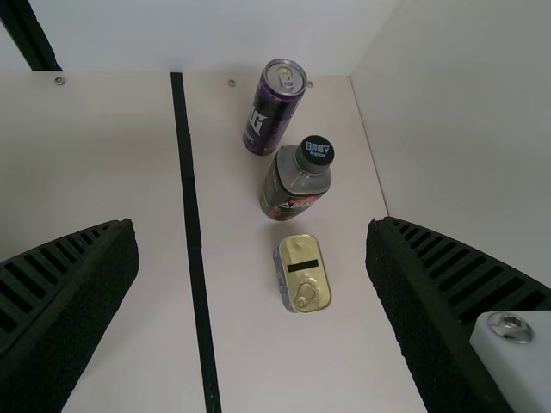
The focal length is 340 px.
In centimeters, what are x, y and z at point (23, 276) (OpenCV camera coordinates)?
(-5.5, 1.5, 7.3)

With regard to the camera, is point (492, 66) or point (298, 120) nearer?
point (492, 66)

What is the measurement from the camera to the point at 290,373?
43.6 cm

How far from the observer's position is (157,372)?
1.313ft

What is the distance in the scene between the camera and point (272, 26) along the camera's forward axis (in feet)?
1.628

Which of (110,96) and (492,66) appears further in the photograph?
(110,96)

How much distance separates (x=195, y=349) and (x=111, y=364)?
0.097 metres

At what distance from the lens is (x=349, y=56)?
588 millimetres

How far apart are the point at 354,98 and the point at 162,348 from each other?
1.685 ft

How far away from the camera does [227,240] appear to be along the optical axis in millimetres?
476

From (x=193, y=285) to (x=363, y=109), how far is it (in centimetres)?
41.3

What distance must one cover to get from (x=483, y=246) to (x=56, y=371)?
17.08 inches

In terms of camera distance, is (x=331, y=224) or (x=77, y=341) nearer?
(x=77, y=341)

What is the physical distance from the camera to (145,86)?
52.6 cm

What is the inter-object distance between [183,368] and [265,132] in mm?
322

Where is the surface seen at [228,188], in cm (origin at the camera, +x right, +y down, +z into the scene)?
(-7.0, -2.5, 50.3)

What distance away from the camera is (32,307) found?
0.065m

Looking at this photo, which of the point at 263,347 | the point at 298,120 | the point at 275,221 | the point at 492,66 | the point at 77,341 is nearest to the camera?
the point at 77,341

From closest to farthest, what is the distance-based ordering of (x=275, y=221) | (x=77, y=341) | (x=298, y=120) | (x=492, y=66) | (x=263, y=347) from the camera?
(x=77, y=341)
(x=492, y=66)
(x=263, y=347)
(x=275, y=221)
(x=298, y=120)

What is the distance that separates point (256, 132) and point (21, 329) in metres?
0.440

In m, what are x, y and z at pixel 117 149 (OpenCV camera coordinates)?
(-0.227, -0.081, 0.482)

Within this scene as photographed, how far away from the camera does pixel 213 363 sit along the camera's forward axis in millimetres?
419

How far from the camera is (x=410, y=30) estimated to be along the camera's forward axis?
472mm
